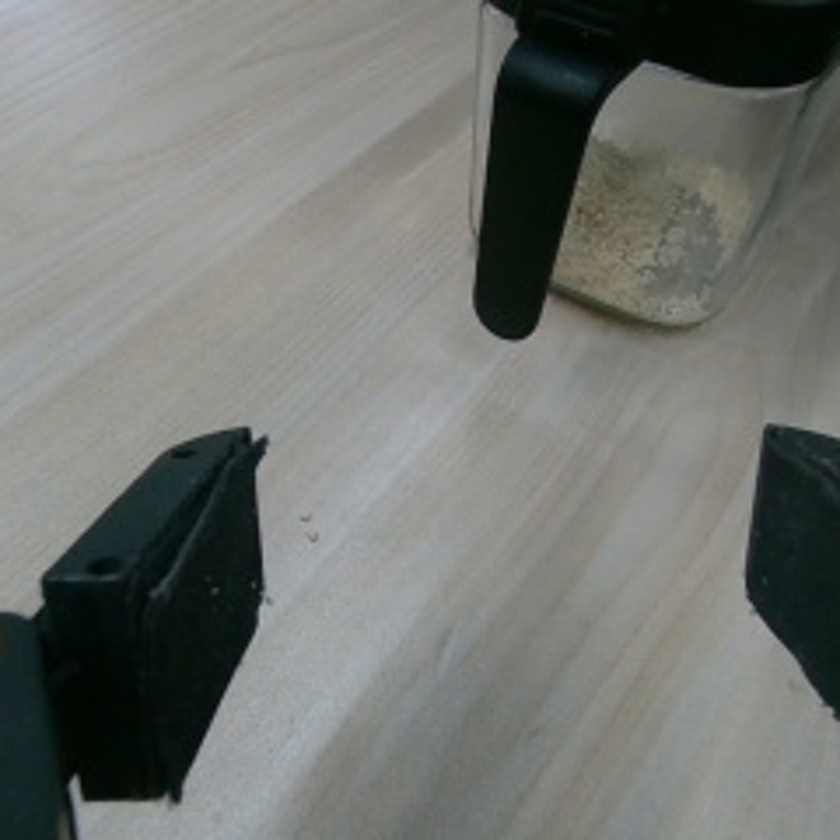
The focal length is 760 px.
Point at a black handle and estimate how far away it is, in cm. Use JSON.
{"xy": [558, 78], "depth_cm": 12.7}
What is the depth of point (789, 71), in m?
0.131
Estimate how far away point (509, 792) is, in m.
0.127
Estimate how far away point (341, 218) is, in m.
0.216
